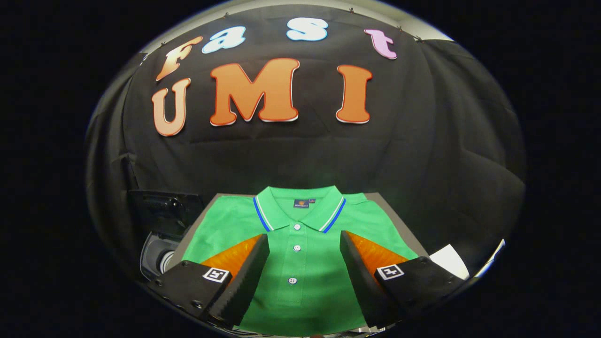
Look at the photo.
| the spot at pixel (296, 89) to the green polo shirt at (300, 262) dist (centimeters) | 64.4 |
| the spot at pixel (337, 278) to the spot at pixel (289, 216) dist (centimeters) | 15.2 |
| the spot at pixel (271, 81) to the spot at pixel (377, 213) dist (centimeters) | 63.5 |
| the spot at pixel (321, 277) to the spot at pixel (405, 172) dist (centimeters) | 84.1 |
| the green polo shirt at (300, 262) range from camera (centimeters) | 16.6 |
